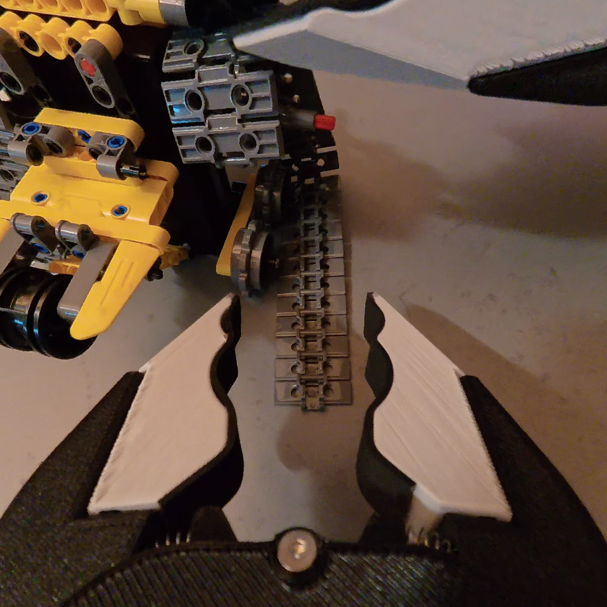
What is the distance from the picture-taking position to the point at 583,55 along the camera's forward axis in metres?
0.09

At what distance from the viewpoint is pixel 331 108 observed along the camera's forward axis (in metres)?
0.28

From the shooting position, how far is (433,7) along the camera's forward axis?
0.279 feet

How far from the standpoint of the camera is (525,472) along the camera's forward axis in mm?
65

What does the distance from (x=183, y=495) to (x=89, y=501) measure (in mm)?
17

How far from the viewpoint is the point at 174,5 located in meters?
0.10

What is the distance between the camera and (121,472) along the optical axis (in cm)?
6.4

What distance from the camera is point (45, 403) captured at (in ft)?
0.54

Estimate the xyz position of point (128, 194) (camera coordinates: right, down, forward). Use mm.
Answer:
(-65, -39, 129)

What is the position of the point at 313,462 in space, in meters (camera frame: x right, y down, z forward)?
(0.004, 0.074, 0.150)

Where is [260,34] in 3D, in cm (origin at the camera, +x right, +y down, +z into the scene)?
(-1.2, -7.1, 9.8)

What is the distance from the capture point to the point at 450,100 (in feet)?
0.92

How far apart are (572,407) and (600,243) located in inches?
4.32

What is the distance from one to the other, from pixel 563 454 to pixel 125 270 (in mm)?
198

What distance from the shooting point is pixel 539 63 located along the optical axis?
89mm

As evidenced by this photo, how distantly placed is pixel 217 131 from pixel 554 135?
0.26 m

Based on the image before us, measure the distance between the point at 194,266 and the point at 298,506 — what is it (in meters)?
0.14

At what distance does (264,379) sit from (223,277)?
2.66 inches
